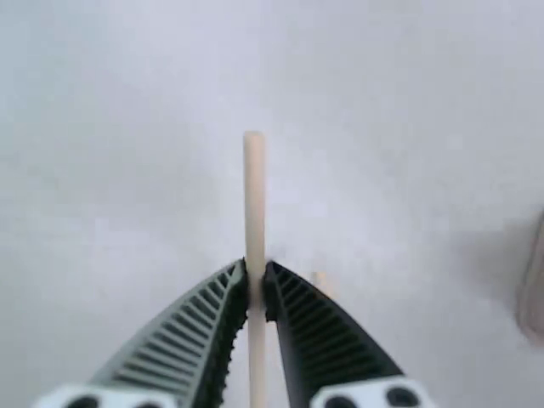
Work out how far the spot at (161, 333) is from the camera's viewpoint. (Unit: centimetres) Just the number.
9.3
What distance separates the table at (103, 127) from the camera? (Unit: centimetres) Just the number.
17.6
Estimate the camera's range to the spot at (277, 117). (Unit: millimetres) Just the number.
170
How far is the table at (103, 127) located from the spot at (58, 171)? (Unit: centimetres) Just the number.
3.0
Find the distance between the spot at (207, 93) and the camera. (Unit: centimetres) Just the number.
17.1
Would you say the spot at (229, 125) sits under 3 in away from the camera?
no
